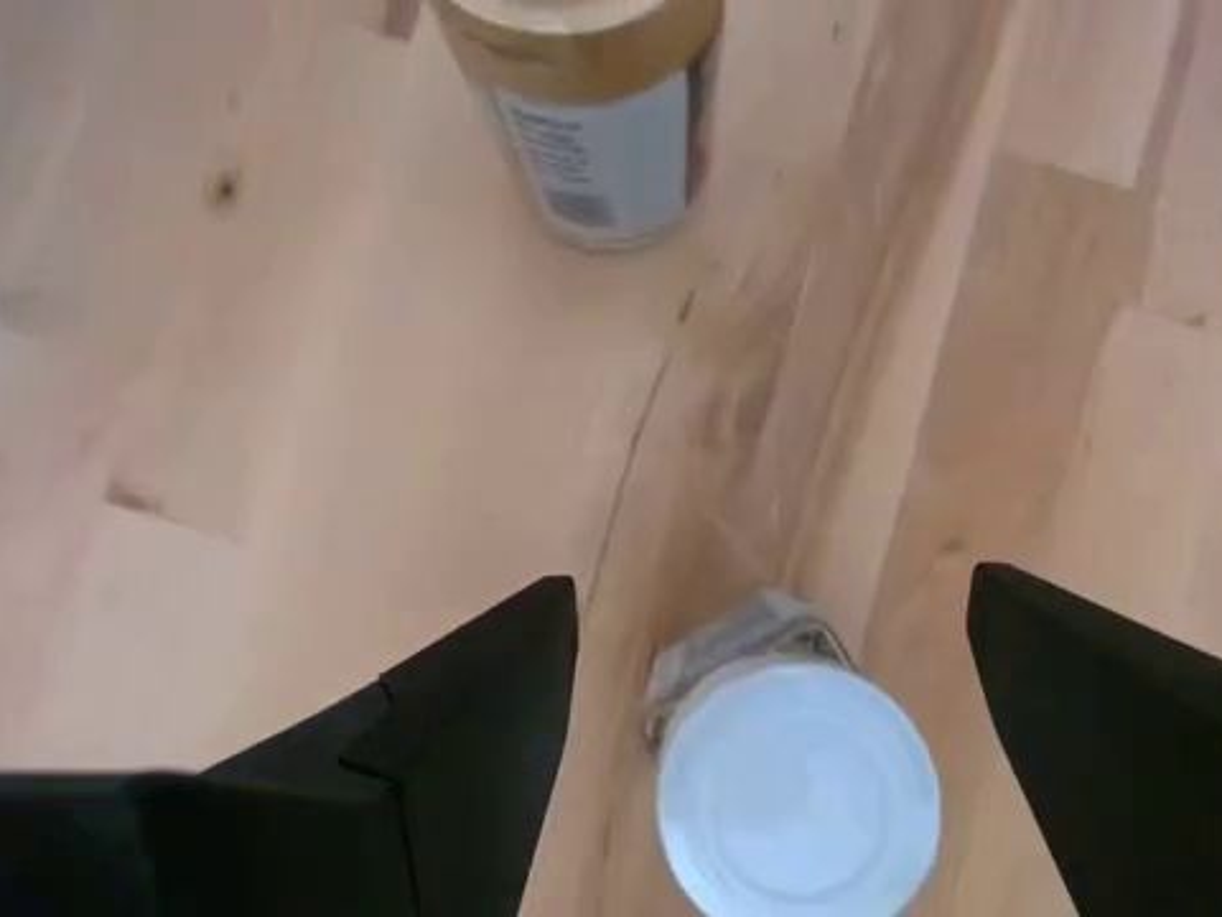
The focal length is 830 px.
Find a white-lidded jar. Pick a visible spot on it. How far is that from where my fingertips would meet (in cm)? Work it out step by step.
Where the fingertips would meet: at (768, 610), depth ≈ 11.0 cm
White-lidded jar: at (793, 790), depth ≈ 13.0 cm
Ahead = object depth − fingertip depth = 13.0 − 11.0 = 2.0 cm
Right of the fingertips ≈ 0.6 cm
Down from the fingertips ≈ 3.2 cm
Total distance = √(ahead² + right² + down²) = √(2.0² + 0.6² + 3.2²) = 3.8 cm
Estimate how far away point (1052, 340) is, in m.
0.24
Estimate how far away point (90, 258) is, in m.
0.24
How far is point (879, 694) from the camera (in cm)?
13.2
